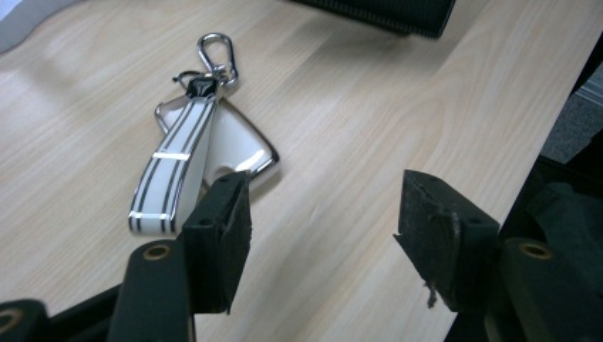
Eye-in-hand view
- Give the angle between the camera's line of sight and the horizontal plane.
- 64°
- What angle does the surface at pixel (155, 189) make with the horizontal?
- 6°
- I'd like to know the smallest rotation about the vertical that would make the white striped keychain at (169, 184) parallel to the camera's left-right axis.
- 89°
